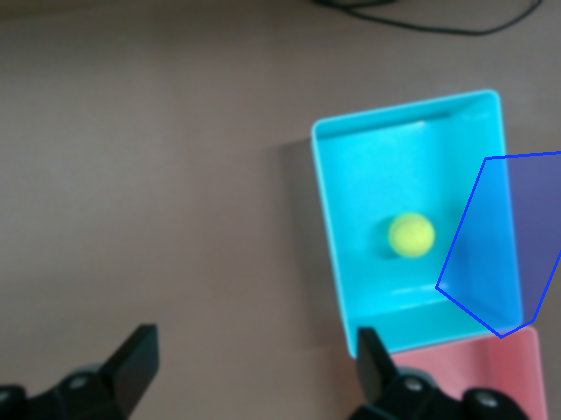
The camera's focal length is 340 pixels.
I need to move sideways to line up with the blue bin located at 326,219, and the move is 7.2 centimetres to the right.
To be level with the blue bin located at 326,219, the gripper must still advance 28.9 centimetres.
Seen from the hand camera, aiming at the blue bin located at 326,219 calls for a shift up.
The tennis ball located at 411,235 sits 36.6 centimetres from the gripper's fingertips.
